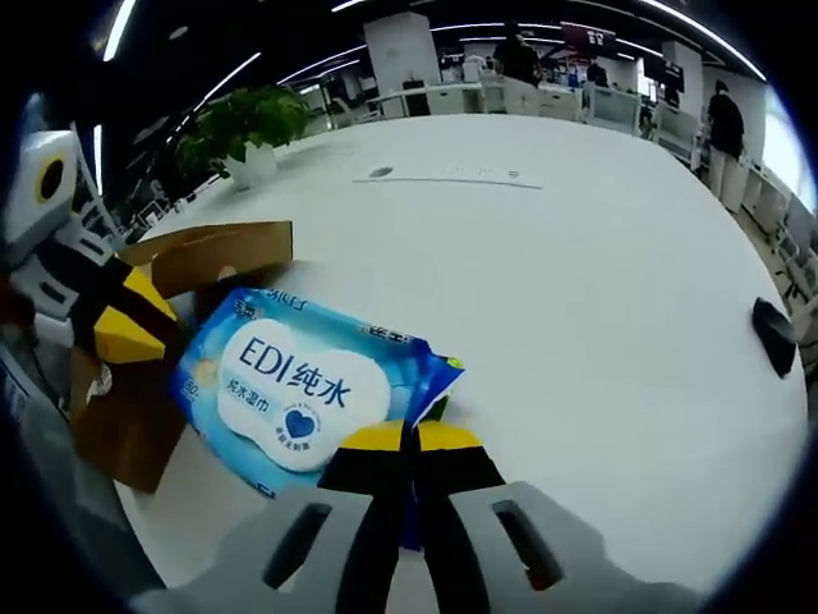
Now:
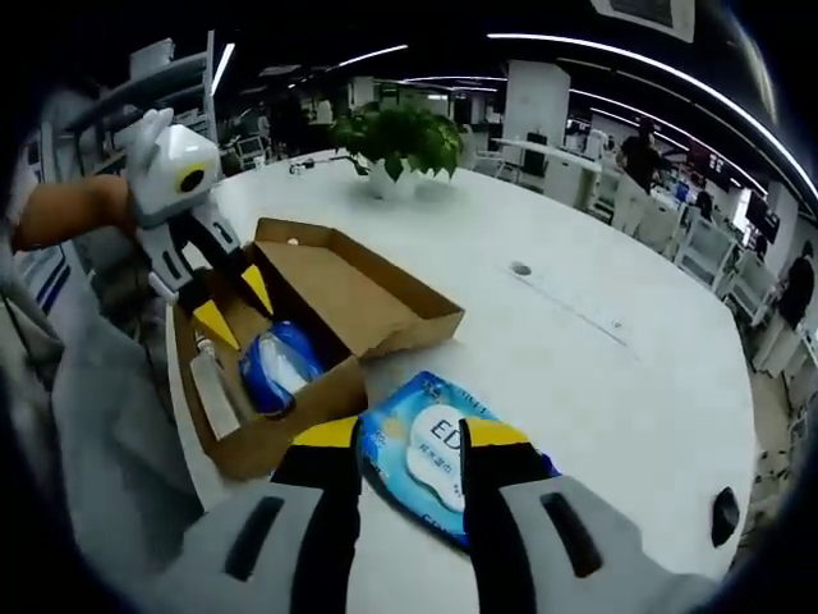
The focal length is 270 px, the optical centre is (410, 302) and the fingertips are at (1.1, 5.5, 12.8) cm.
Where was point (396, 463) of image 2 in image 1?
[213, 417]
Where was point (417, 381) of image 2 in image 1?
[228, 305]
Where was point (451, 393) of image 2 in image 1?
[265, 302]
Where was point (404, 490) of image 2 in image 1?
[229, 452]
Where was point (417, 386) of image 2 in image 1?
[228, 311]
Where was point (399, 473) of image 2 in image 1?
[218, 430]
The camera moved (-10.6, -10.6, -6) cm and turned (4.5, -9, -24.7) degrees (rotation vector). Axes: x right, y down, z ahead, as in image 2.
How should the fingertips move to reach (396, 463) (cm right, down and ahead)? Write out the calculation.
Same point in image 1: (213, 417)
Lens distortion: too large to triangulate
Estimated depth ≈ 19.3 cm
Right of the camera ≈ -1.1 cm
Down from the camera ≈ 13.3 cm
From the fingertips = (right, down, depth) - fingertips = (-1.1, 13.3, 19.3) - (1.1, 5.5, 12.8) = (-2.2, 7.8, 6.5) cm
Between the fingers? no
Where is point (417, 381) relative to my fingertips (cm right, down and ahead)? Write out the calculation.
Same point in image 1: (228, 305)
Lens distortion: too large to triangulate
Estimated depth ≈ 25.4 cm
Right of the camera ≈ 0.7 cm
Down from the camera ≈ 7.7 cm
From the fingertips = (right, down, depth) - fingertips = (0.7, 7.7, 25.4) - (1.1, 5.5, 12.8) = (-0.4, 2.2, 12.6) cm
Between the fingers? no
